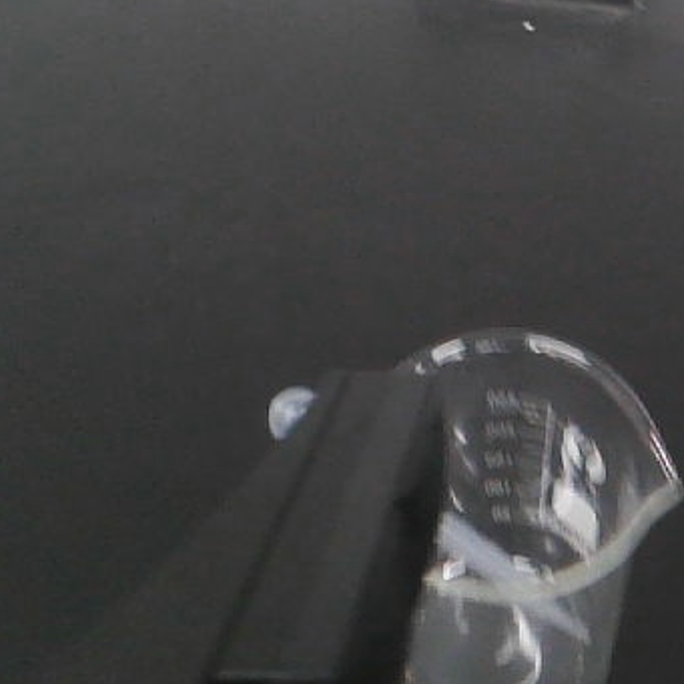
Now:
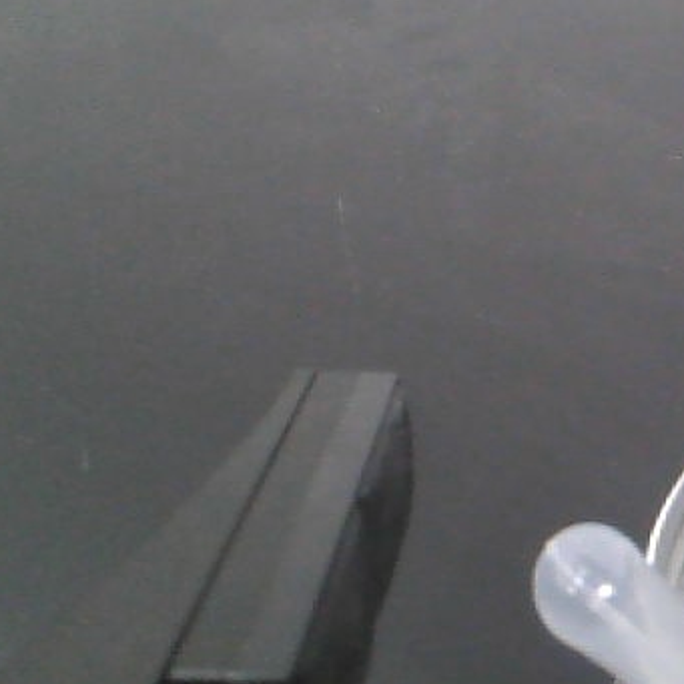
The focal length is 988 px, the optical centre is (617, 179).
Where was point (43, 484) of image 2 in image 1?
out of view
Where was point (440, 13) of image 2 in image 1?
[216, 180]
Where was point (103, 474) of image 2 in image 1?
[15, 545]
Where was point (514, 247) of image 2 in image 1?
[299, 334]
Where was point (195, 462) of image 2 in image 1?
[82, 523]
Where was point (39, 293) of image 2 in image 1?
out of view
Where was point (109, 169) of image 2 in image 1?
out of view
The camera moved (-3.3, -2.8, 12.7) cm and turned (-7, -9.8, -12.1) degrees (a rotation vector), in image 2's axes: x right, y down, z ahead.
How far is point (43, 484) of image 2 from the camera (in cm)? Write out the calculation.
In image 1: out of view, so can't triangulate
Depth ≈ 22.1 cm
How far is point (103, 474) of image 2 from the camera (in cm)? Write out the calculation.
In image 1: (15, 545)
Lens distortion: small
With the camera's turn undone = (15, 545) rotated by (7, 9.8, 12.1) degrees = (196, 288)
Parallax in y = 288 - 474 = -186 px
Pixels from centre = 288 - 179 = 109 px
Depth = (focal length × move down - pixels from centre × move ahead) / parallax = (988 × (-2.8) - 109 × 12.7) / (-186) = (-2766.4 - 1384.3) / (-186) = -4150.7 / (-186) = 22.3 cm
